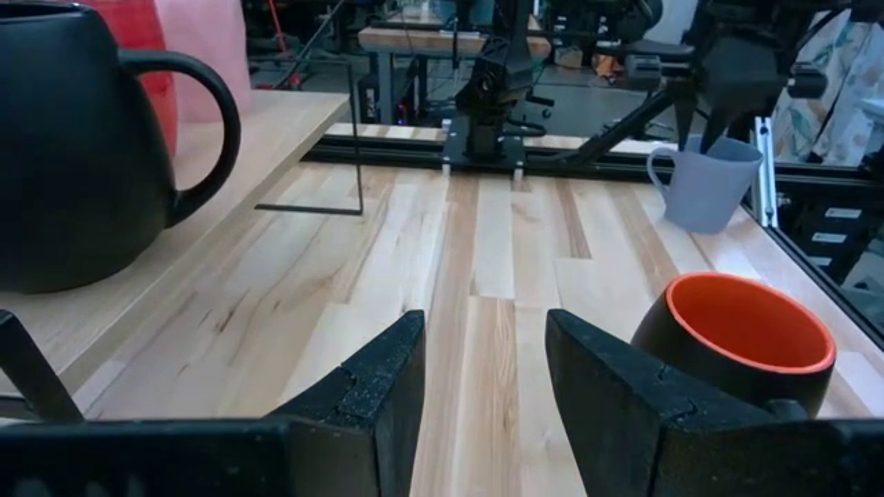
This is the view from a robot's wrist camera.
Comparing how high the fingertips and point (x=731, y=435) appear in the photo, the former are higher.
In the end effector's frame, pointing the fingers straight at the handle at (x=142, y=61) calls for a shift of 13.6 cm to the left and 6.7 cm up.
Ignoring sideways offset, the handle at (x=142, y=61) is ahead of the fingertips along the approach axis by 10.2 cm.
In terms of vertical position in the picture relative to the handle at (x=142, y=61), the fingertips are further down.
